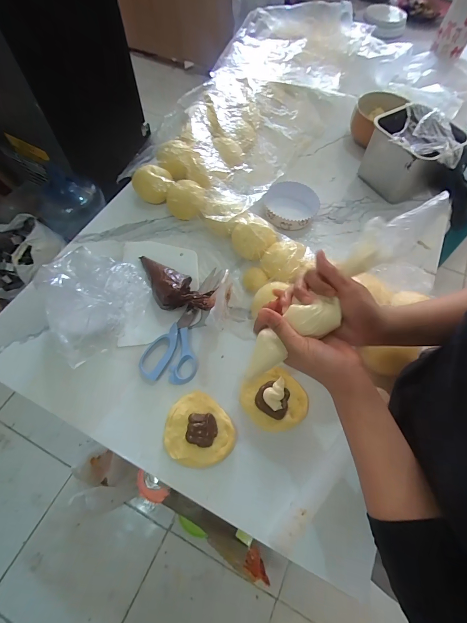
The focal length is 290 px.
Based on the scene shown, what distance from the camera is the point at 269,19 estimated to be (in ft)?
2.45

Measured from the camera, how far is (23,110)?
99.9 cm

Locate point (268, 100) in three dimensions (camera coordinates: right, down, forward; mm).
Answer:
(75, -449, 620)

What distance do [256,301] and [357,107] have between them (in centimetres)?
49.2

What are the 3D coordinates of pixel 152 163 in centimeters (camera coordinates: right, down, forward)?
(-15.1, -27.9, 54.6)

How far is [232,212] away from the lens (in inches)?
19.21

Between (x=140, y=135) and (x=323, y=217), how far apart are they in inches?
50.87

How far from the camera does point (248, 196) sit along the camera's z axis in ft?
1.69

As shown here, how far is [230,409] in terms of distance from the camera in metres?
0.40

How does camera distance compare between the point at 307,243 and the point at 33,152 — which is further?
the point at 33,152

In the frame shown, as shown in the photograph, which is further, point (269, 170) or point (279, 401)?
point (269, 170)

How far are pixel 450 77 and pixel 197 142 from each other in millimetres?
696

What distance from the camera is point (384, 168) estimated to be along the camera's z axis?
1.735ft

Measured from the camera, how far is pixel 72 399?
1.296ft

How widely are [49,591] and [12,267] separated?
1059mm

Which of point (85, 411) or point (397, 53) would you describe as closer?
point (85, 411)

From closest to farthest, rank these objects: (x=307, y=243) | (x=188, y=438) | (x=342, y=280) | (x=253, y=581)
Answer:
(x=342, y=280), (x=188, y=438), (x=307, y=243), (x=253, y=581)

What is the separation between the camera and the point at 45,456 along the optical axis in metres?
1.04

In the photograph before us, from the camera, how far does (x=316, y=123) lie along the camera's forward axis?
2.108ft

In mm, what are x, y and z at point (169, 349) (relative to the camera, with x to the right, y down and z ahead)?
(-93, 56, 422)

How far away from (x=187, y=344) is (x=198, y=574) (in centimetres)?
108.7

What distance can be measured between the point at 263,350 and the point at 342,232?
0.35 m

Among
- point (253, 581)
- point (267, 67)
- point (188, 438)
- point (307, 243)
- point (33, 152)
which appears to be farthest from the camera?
point (33, 152)
